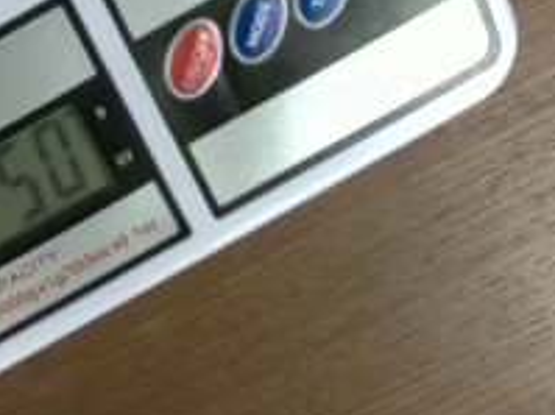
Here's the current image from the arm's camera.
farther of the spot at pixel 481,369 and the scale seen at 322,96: spot at pixel 481,369
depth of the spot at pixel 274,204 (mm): 194
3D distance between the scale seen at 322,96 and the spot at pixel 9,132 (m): 0.064
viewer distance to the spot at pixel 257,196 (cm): 19.3
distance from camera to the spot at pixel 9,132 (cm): 17.1
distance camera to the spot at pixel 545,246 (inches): 9.1
